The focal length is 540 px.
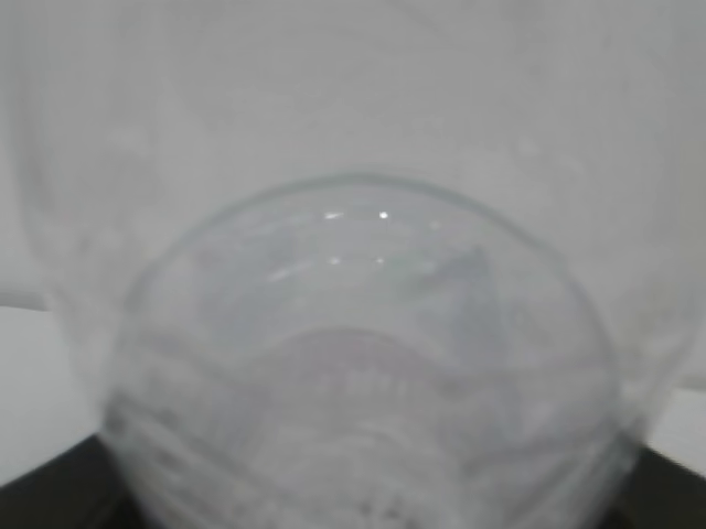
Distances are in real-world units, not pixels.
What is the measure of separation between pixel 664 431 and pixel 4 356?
19.65 inches

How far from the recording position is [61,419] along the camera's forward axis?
386mm

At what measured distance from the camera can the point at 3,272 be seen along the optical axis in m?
0.497

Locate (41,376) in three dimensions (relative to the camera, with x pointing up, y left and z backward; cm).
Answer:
(-10.2, 24.4, -42.4)

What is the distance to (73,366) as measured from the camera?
432 mm

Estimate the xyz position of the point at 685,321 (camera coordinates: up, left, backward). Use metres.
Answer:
(-0.059, -0.253, -0.418)

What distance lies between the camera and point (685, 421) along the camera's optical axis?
0.368 meters

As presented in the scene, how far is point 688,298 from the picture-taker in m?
0.418

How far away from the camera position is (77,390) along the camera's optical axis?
1.345ft

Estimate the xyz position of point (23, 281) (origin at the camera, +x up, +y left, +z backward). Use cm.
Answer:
(-3.4, 30.3, -49.9)

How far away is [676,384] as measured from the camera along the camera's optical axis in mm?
401

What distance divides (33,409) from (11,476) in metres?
0.057

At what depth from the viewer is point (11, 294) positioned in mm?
511

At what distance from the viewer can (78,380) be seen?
419 millimetres
